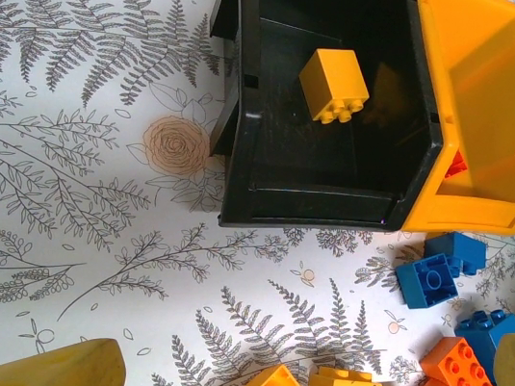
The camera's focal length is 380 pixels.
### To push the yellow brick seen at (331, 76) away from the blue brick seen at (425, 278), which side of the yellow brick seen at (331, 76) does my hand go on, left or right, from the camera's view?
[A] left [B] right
[B]

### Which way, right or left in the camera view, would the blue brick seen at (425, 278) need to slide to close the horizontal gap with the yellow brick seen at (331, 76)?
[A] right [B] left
[B]

